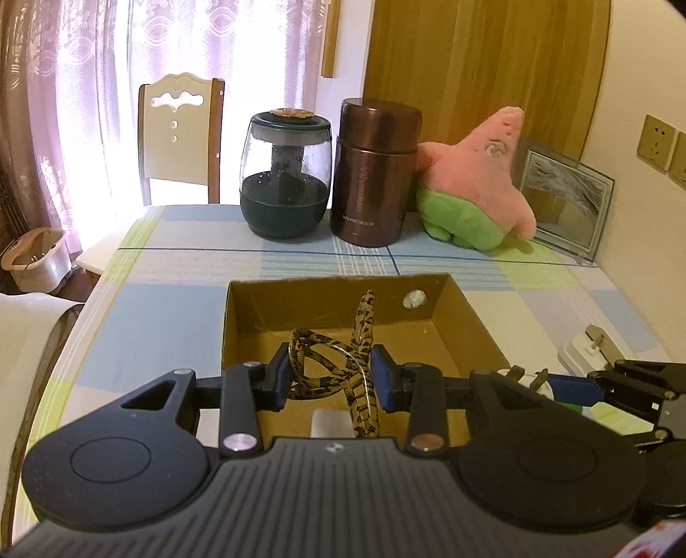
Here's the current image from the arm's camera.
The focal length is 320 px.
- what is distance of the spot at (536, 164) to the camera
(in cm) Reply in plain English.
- The depth of the spot at (536, 164) is 47.8 cm.
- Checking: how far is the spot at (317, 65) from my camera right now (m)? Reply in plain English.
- The camera sees the spot at (317, 65) at a depth of 1.069 m.
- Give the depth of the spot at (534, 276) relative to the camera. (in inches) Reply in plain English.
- The distance between the lens and the spot at (534, 276) is 17.1 in.
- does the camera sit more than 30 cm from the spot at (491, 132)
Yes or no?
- yes
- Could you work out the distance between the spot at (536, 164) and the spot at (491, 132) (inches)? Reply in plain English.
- The vector from the spot at (536, 164) to the spot at (491, 132) has a length of 5.4 in.
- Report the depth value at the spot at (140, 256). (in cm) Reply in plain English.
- The distance between the lens and the spot at (140, 256) is 37.1 cm.
